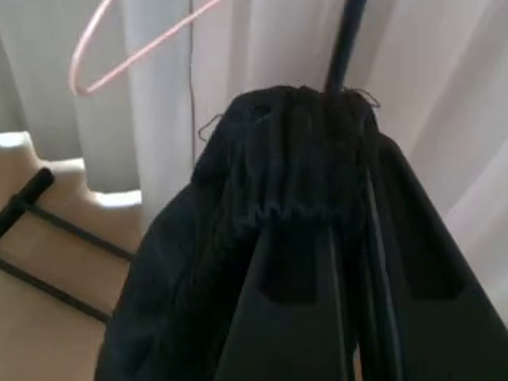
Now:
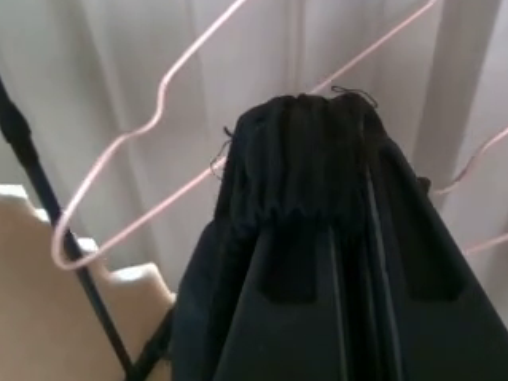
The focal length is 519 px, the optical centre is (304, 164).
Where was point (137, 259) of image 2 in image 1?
[9, 126]
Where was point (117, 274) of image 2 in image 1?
out of view
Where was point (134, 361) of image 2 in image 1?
out of view
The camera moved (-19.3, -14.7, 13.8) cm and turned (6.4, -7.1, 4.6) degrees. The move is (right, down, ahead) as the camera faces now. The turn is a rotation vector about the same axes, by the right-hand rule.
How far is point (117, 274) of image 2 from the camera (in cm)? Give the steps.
Same point in image 1: out of view, so can't triangulate
Depth by eye: about 145.2 cm
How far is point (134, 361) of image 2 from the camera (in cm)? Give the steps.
Same point in image 1: out of view, so can't triangulate
Depth by eye: about 129.0 cm
